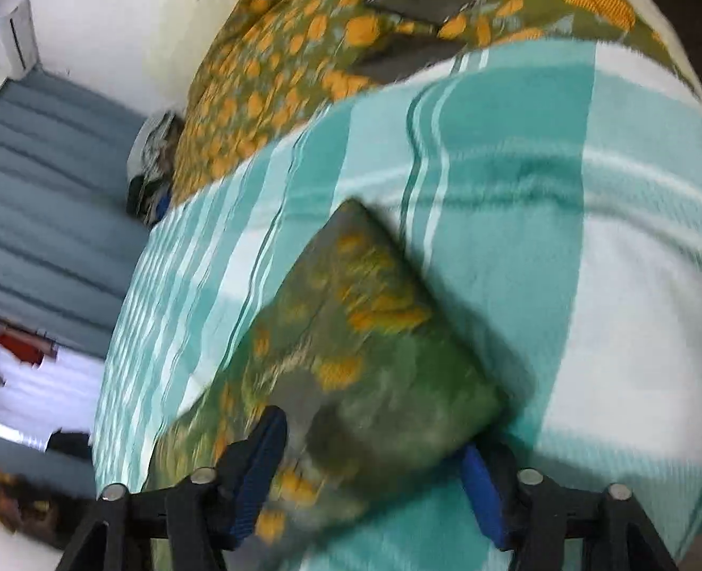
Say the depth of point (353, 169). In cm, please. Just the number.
22.1
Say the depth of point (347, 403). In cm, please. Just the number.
12.0
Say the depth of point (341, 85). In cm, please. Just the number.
31.8
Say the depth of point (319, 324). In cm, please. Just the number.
15.8
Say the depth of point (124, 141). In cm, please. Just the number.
185.7
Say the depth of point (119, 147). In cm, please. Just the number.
184.5
